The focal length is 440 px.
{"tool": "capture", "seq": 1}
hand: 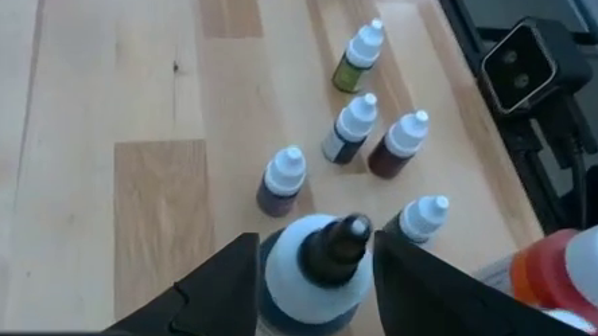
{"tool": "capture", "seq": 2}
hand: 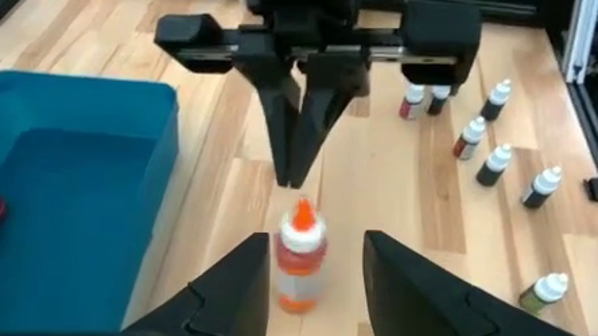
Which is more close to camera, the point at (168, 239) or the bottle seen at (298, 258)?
The bottle seen at (298, 258).

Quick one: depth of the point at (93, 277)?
34.5 cm.

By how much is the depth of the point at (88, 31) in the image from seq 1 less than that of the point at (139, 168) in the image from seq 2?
16.8 cm.

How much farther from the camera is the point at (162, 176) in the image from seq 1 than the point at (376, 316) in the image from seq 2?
12.4 cm.

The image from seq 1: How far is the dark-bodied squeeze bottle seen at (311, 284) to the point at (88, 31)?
21.8 cm.

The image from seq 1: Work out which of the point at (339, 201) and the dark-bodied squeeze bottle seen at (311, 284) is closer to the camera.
The dark-bodied squeeze bottle seen at (311, 284).

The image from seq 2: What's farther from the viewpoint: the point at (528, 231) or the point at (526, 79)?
The point at (526, 79).

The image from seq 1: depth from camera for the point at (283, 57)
27.4 cm.

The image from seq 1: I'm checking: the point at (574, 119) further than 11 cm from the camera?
Yes.

